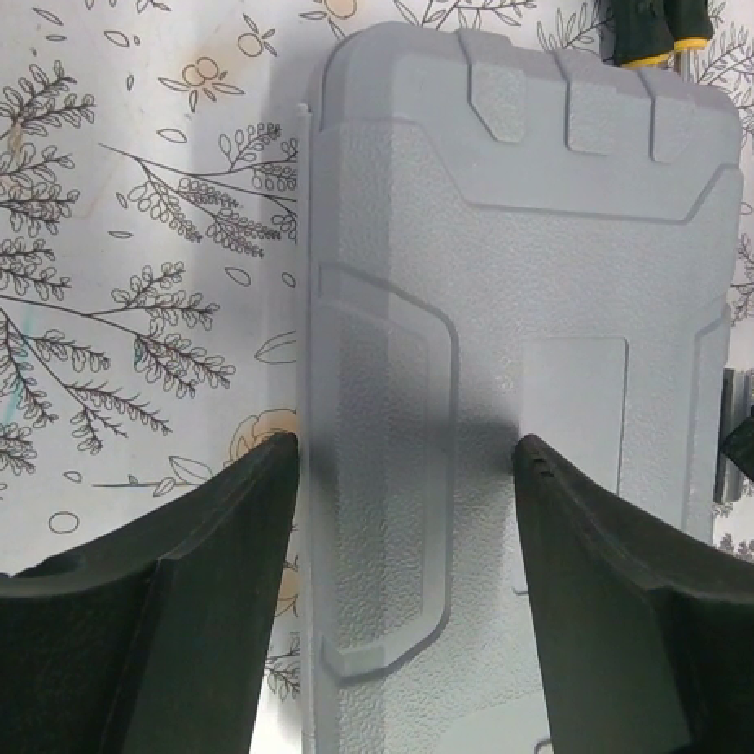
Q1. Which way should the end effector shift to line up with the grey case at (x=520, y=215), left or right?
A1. Right

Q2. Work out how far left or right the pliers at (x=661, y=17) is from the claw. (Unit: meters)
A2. 0.080 m right

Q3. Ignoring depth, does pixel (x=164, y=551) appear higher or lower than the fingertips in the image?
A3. Lower

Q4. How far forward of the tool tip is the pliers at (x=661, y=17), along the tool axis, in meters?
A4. 0.128 m

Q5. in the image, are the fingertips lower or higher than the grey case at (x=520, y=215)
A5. Lower

